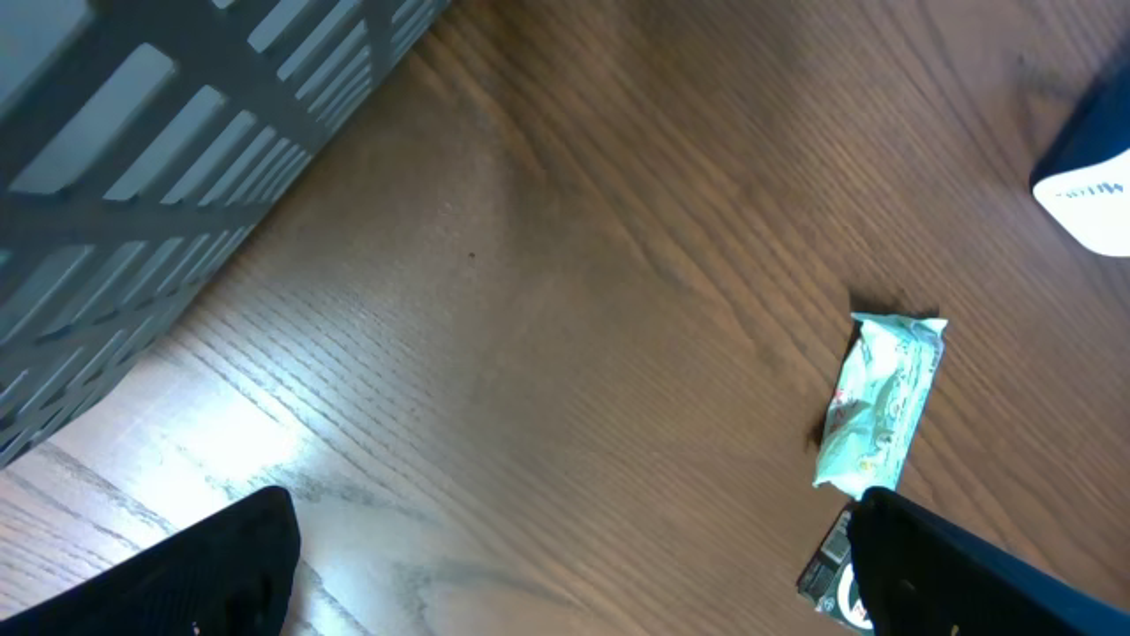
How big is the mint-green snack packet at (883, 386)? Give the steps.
True span ≈ 10.9 cm
Edge pixels: (856, 497), (901, 317)
Span in the image = sqrt((901 - 856)^2 + (497 - 317)^2) = 186 px
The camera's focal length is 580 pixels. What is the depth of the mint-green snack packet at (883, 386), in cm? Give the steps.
Distance from the camera = focal length * true span / span in the image = 580 * 10.9 / 186 = 34.0 cm
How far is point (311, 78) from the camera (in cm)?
17.5
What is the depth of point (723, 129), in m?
0.320
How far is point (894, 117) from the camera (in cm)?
34.4
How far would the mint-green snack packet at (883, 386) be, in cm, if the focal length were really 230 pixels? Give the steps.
Distance from the camera = focal length * true span / span in the image = 230 * 10.9 / 186 = 13.5 cm
